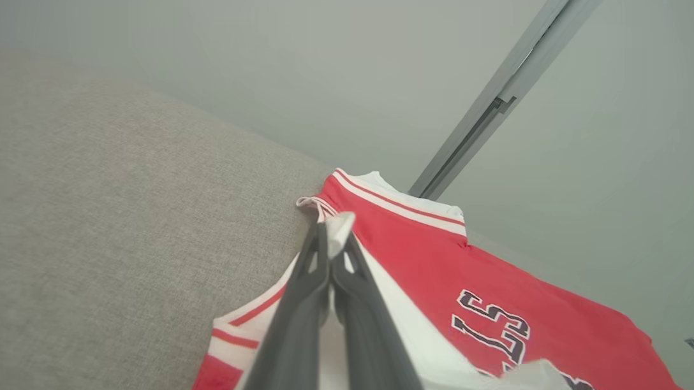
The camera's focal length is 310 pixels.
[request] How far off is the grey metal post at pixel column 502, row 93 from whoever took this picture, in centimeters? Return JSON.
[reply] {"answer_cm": 58.7}
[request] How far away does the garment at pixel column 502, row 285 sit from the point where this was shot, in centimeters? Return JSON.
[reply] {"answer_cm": 30.7}
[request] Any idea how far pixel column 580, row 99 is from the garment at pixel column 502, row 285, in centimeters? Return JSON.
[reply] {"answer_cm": 47.3}
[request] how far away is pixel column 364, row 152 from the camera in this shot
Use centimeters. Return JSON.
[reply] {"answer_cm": 65.5}
